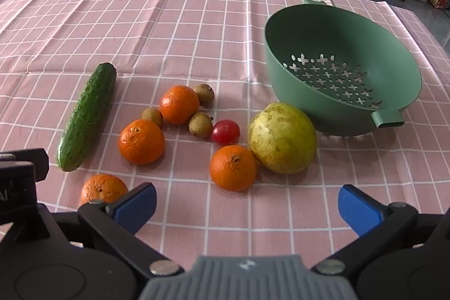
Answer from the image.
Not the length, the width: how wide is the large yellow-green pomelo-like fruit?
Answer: 0.060 m
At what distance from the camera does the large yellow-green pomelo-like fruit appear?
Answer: 0.246 m
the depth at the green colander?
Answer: 0.406 m
